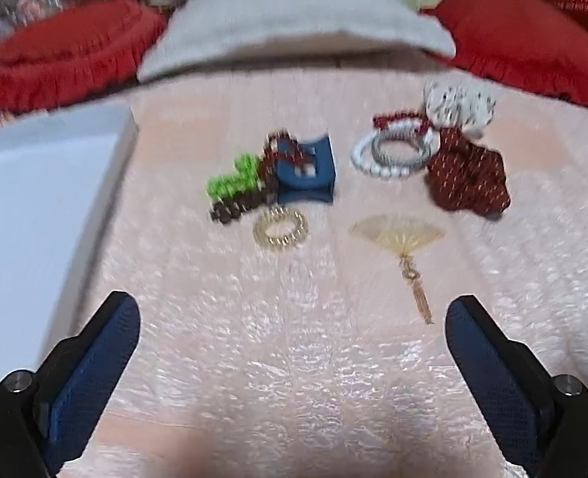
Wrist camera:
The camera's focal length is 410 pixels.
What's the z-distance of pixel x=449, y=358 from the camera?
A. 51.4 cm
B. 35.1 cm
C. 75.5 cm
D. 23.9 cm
D

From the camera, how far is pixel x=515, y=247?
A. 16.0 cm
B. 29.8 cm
B

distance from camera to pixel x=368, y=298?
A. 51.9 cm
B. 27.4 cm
B

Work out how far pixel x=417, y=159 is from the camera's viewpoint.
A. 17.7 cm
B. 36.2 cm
B

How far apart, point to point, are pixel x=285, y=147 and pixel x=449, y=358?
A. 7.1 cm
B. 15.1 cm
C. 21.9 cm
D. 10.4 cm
C

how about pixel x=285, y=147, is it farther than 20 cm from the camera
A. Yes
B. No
A

